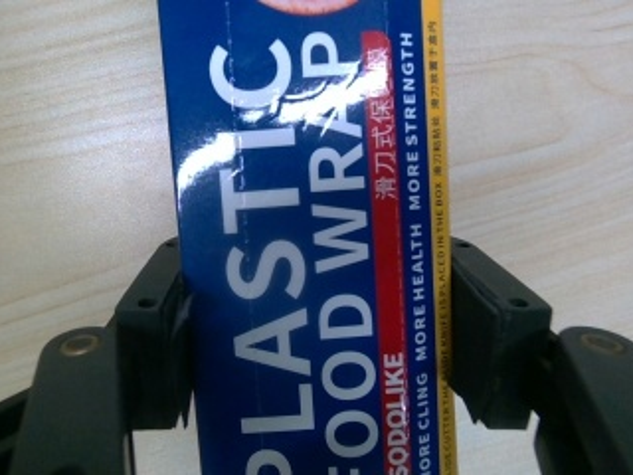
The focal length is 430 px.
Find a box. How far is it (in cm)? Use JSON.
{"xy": [303, 78], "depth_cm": 7.7}
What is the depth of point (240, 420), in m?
0.083
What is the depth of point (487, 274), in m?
0.083
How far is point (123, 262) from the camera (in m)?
0.130
